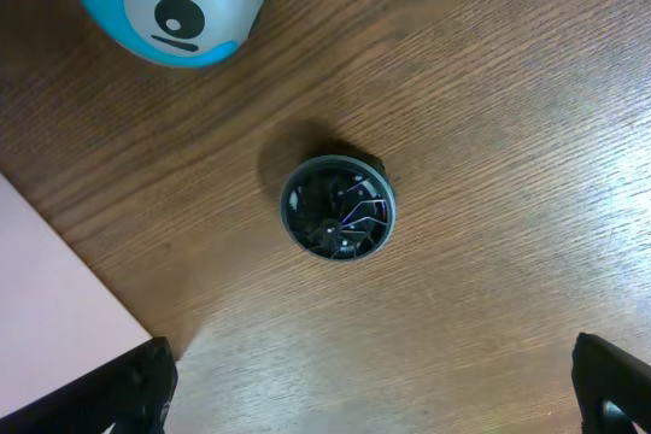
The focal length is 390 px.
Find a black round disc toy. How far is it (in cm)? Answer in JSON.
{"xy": [338, 199], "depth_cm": 17.0}
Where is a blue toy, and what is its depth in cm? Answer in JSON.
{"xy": [186, 34], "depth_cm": 12.2}
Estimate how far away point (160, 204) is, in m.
0.211
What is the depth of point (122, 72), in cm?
18.2
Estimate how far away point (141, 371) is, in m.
0.085
